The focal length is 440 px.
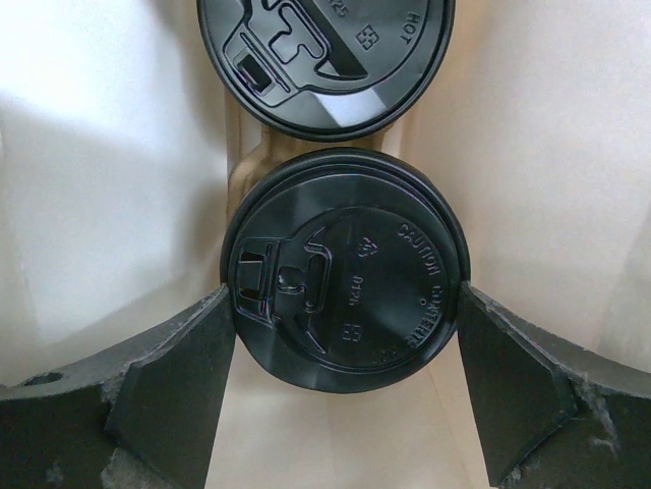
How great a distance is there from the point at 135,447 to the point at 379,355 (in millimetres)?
81

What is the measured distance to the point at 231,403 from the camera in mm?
197

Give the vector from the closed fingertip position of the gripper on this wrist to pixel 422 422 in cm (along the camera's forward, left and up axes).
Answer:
(4.4, -3.6, -6.2)

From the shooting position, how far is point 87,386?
69 mm

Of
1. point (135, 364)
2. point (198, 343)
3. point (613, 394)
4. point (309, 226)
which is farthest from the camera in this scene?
point (309, 226)

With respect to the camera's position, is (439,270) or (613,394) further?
(439,270)

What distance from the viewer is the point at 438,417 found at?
0.19 metres

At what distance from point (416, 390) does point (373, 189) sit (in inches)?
4.29

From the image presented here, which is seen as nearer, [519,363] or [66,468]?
[66,468]

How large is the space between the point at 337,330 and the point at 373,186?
47mm

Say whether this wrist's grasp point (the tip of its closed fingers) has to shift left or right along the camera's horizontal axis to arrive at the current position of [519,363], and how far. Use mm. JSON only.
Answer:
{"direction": "right", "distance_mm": 34}

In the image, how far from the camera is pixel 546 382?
3.08 inches

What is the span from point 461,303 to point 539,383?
57 millimetres

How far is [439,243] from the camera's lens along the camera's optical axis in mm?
130

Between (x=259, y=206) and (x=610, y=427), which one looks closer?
(x=610, y=427)

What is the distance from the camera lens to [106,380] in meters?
0.07

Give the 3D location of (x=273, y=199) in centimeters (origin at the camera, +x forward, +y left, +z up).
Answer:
(13.1, 1.5, 1.3)

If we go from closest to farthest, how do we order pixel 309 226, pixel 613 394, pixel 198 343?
pixel 613 394 < pixel 198 343 < pixel 309 226

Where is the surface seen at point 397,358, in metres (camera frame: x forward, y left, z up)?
(0.140, -0.023, -0.037)

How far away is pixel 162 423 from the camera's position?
0.297ft

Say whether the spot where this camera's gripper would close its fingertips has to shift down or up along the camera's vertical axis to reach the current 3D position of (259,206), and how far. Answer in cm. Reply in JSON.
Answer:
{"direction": "up", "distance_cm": 2.9}

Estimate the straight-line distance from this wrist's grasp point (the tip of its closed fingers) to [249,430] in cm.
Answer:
9.2

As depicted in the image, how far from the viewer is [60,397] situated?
2.37 inches

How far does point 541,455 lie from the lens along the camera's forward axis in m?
0.08

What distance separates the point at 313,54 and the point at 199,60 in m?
0.06

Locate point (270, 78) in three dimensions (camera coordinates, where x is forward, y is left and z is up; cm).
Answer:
(13.2, 1.6, 4.9)
